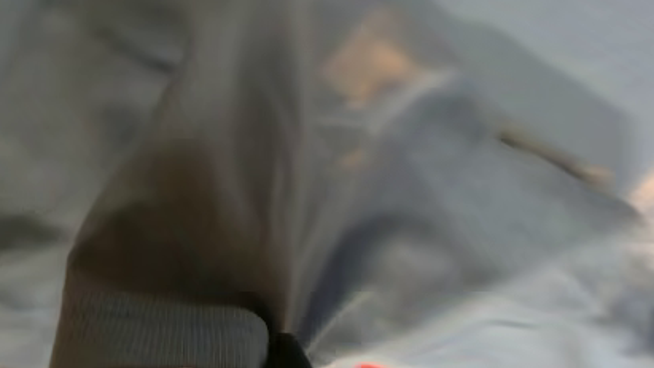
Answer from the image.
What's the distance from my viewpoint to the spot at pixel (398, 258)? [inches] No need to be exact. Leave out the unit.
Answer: 7
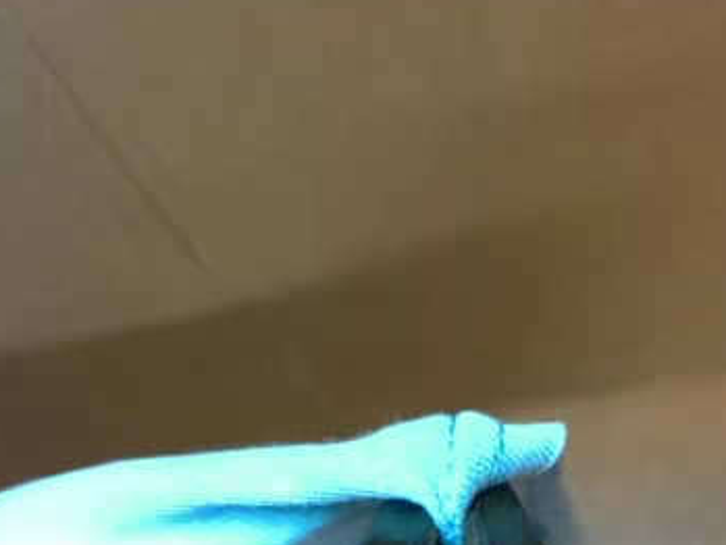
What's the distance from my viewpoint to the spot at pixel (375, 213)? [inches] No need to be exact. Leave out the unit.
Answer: 15
